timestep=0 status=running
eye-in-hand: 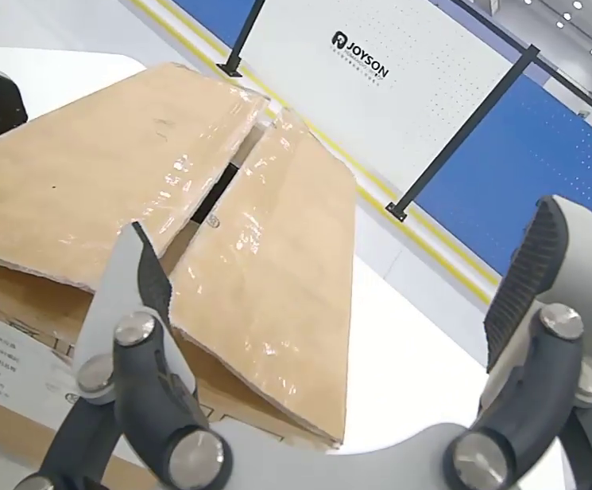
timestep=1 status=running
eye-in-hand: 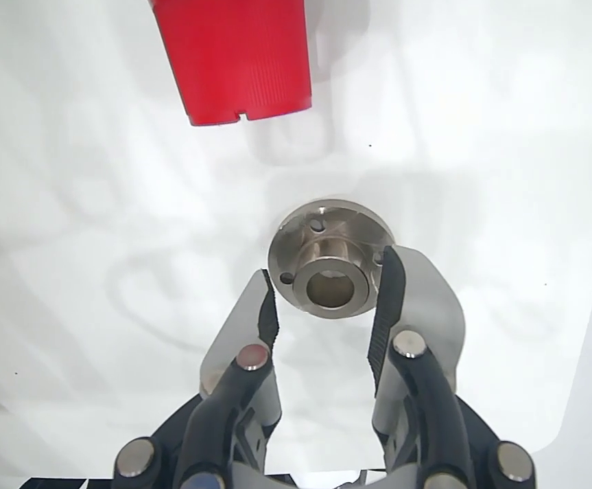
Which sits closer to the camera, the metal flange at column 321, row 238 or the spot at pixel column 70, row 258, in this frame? The metal flange at column 321, row 238.
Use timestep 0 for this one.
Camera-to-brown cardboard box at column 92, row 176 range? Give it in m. Around 0.24 meters.
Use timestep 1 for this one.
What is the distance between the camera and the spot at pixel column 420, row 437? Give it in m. Around 0.06 meters.
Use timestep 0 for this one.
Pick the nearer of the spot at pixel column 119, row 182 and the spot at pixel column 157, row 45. The spot at pixel column 119, row 182.
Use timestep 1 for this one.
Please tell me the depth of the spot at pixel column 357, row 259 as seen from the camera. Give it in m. Around 0.12 meters.
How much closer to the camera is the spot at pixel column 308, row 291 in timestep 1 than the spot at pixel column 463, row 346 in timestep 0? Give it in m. 1.61 meters.
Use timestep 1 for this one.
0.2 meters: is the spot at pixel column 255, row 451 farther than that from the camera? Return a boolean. False
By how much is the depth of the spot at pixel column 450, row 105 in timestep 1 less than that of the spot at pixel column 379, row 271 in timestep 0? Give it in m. 1.69 meters.
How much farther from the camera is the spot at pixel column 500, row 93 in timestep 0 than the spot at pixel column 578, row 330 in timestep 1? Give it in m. 1.71 meters.
